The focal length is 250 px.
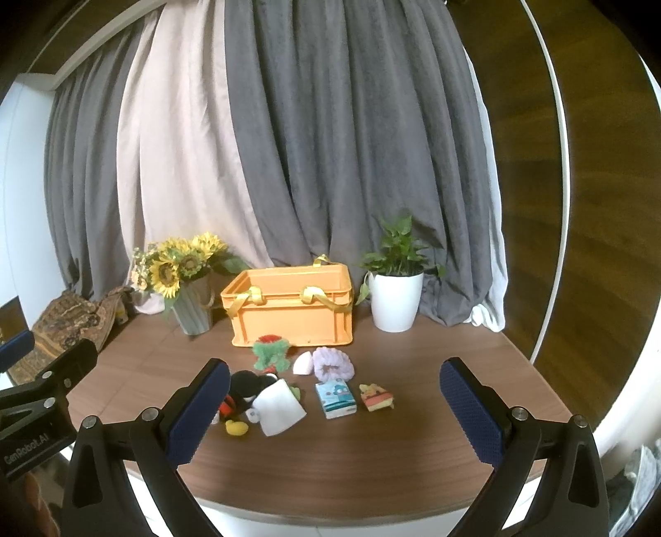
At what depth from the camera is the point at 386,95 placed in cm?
51.5

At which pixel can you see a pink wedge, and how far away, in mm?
[303, 364], 475 mm

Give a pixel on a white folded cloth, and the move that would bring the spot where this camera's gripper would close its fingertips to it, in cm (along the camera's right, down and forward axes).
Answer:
[281, 407], offset (-8.9, 16.5, 24.6)

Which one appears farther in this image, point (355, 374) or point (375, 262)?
point (375, 262)

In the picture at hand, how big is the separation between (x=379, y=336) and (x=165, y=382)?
1.699ft

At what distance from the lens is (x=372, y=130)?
597 mm

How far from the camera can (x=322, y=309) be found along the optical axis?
54.5 cm

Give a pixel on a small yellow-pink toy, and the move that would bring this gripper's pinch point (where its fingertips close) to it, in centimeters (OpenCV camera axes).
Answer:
(376, 397), offset (6.5, 14.8, 25.1)

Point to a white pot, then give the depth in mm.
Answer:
(396,289), 568 mm

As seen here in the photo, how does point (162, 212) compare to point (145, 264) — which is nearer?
point (145, 264)

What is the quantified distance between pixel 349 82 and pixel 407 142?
21.9 centimetres

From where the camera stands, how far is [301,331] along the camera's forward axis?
0.57 m

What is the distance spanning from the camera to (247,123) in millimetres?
581

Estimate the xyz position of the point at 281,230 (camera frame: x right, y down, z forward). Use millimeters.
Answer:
(-149, -147, 687)

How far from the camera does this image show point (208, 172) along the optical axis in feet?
1.97

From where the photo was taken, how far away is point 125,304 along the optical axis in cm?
69.2

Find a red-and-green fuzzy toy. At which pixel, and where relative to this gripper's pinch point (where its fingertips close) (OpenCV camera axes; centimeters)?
(270, 351), offset (-13.0, 10.0, 36.1)

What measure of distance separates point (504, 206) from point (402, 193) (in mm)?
272

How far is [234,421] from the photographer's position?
0.36m

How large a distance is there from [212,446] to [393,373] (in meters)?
0.36

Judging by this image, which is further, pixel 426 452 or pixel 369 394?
pixel 369 394

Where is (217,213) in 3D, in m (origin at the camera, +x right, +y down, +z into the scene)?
(-0.333, -0.200, 0.654)

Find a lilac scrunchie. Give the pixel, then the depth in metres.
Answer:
(332, 364), 0.444 metres
